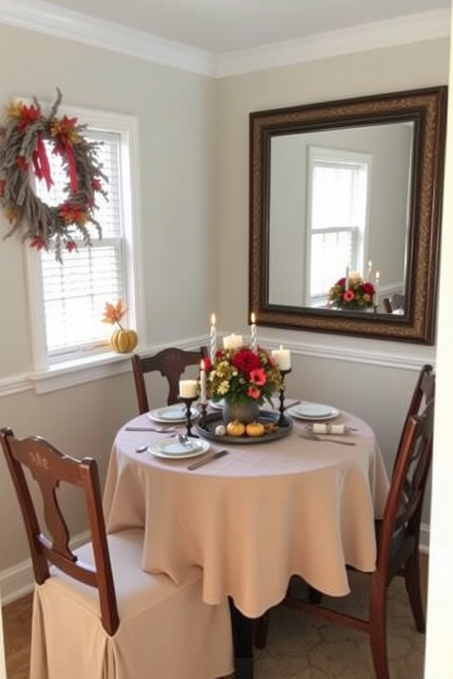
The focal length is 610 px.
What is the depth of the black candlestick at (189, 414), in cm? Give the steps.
Endpoints: (188, 397), (187, 436)
Real size: about 15.8 cm
Size in the image = sqrt((188 - 187)^2 + (436 - 397)^2) = 39 px
Depth = focal length * real size / size in the image = 610 * 15.8 / 39 = 247.1 cm
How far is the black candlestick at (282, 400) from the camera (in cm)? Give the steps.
Endpoints: (285, 369), (280, 426)
Real size: about 23.7 cm
Size in the image = sqrt((285 - 280)^2 + (426 - 369)^2) = 57 px
Depth = focal length * real size / size in the image = 610 * 23.7 / 57 = 253.6 cm
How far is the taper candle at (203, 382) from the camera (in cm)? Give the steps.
Endpoints: (201, 359), (204, 405)
Real size: about 17.7 cm
Size in the image = sqrt((204 - 201)^2 + (405 - 359)^2) = 46 px
Depth = focal length * real size / size in the image = 610 * 17.7 / 46 = 234.7 cm
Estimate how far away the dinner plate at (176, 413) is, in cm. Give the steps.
Endpoints: (150, 419), (197, 409)
Real size: about 21.5 cm
Size in the image = sqrt((197 - 150)^2 + (419 - 409)^2) = 48 px
Depth = focal length * real size / size in the image = 610 * 21.5 / 48 = 273.2 cm
